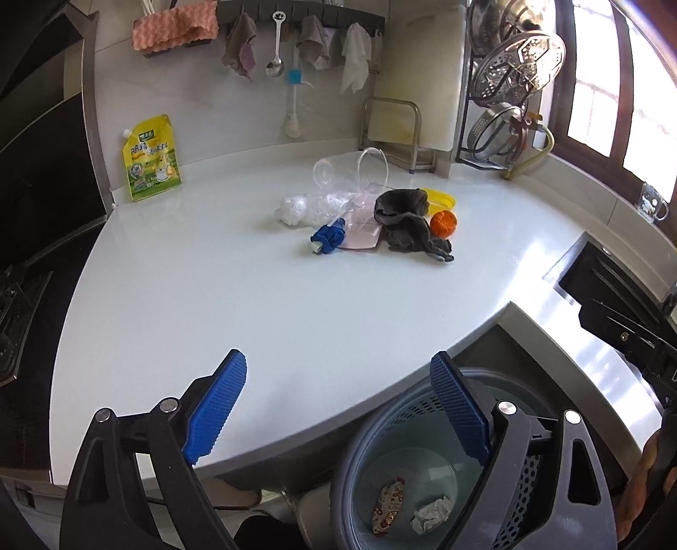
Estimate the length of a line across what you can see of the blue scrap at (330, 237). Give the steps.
True span ≈ 2.9 cm
Endpoints: (324, 225), (336, 248)
Apparent span = sqrt((336 - 324)^2 + (248 - 225)^2) = 26 px
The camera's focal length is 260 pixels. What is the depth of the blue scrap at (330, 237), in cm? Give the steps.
Distance = focal length * true span / apparent span = 260 * 2.9 / 26 = 29.0 cm
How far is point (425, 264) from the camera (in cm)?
27.9
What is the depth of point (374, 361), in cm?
18.7
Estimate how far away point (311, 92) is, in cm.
51.7
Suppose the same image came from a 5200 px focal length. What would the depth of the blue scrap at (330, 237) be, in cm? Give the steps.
Distance = focal length * true span / apparent span = 5200 * 2.9 / 26 = 580.0 cm
